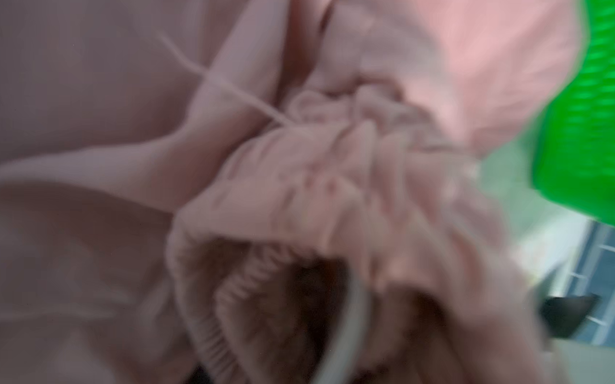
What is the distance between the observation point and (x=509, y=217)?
21.5cm

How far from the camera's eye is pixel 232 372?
0.245ft

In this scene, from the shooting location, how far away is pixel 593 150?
0.171 meters

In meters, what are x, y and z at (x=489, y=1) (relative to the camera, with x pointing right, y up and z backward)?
(0.065, 0.063, -0.090)

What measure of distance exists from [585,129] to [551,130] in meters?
0.020

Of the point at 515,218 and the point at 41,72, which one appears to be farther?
the point at 515,218

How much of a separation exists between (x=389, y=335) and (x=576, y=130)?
0.218 metres

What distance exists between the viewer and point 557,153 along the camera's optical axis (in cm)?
18.9

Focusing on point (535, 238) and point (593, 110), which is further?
point (535, 238)

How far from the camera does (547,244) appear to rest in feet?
0.965

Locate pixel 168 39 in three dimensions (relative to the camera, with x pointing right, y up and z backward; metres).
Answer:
(-0.035, 0.036, -0.063)

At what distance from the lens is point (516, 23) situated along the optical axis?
0.096m

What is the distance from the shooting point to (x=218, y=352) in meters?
0.073

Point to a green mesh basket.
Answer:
(613, 99)

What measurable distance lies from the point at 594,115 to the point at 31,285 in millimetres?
292

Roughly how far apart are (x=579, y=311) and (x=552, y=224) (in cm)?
13.5

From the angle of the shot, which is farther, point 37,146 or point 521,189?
point 521,189

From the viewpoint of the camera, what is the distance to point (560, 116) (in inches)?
7.21
